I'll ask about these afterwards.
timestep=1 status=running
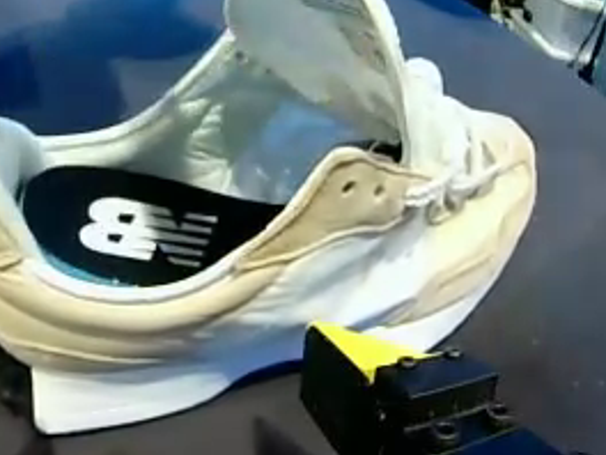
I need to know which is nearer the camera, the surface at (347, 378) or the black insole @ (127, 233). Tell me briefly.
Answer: Pretty sure it's the surface at (347, 378).
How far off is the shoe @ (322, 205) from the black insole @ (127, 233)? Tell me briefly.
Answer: Roughly 2.7 in in a straight line.
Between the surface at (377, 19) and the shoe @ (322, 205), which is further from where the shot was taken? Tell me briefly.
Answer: The shoe @ (322, 205).
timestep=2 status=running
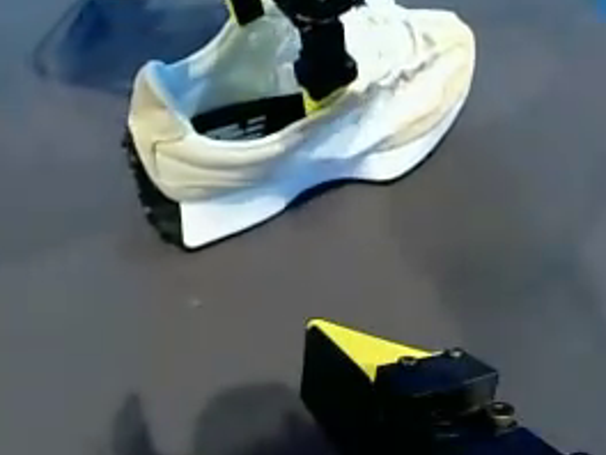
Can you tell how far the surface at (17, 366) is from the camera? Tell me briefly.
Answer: The surface at (17, 366) sits about 11.1 in away.
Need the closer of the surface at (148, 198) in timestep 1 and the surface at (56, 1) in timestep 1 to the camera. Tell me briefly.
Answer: The surface at (148, 198) in timestep 1 is the nearer one.
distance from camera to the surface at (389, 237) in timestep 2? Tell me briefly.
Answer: About 13.4 in.
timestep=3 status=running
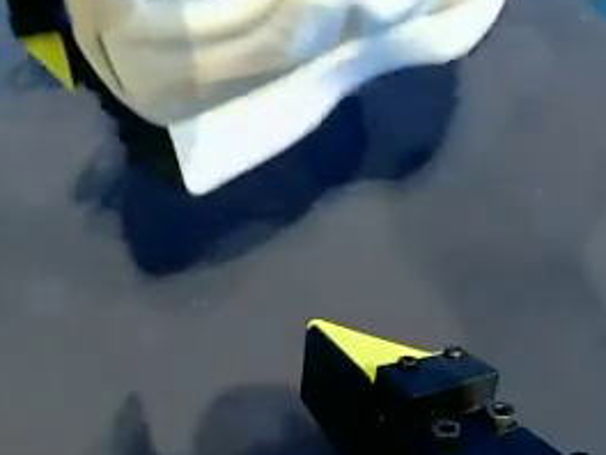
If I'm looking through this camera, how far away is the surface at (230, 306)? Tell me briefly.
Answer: That's 12.4 in.
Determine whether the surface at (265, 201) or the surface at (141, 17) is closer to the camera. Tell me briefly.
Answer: The surface at (141, 17) is the nearer one.
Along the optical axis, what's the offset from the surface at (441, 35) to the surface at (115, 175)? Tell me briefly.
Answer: About 5.1 in further away.
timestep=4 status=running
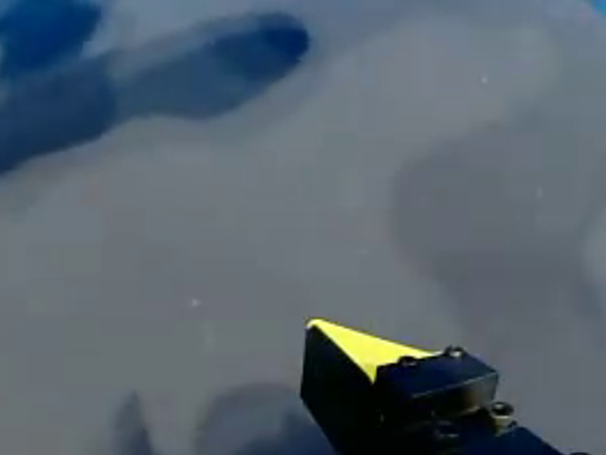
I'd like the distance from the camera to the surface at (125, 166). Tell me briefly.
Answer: About 14.1 in.
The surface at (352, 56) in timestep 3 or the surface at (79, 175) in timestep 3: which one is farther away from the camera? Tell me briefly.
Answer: It's the surface at (79, 175) in timestep 3.
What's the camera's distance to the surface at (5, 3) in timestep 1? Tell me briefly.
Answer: Looks like 17.1 in.
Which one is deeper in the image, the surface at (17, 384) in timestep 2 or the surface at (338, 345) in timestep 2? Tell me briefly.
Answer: That's the surface at (17, 384) in timestep 2.
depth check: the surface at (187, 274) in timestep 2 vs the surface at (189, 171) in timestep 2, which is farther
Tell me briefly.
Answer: It would be the surface at (187, 274) in timestep 2.
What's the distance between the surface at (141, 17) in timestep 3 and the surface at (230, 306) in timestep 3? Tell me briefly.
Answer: 8.0 in
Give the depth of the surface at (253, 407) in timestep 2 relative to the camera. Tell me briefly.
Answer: Estimated at 11.3 in.
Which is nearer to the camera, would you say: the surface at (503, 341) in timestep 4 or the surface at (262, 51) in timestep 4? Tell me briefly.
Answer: The nearer one is the surface at (503, 341) in timestep 4.
